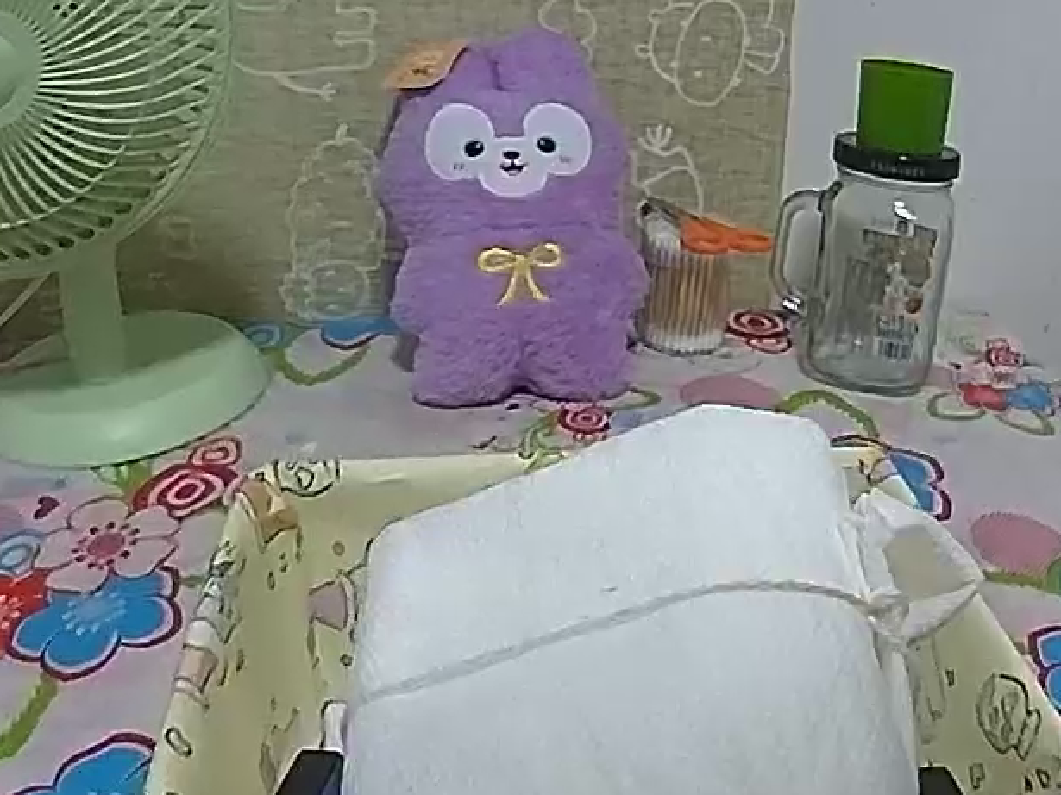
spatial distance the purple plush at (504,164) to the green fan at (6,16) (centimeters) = 28
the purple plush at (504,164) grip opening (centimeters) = 12
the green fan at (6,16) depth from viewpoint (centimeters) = 35
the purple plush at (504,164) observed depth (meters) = 0.55
